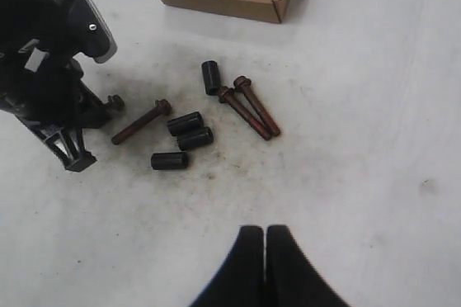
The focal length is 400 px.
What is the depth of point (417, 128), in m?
0.380
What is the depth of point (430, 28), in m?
0.407
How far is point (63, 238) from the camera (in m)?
0.427
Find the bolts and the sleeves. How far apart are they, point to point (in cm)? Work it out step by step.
Bolts: at (257, 106), depth ≈ 41.2 cm
Sleeves: at (186, 122), depth ≈ 41.9 cm
Offset across the image ≈ 7.5 cm
Depth offset = 41.9 − 41.2 = 0.7 cm
Straight-line distance = √(offset across the image² + depth offset²) = √(7.5² + 0.7²) = 7.5 cm
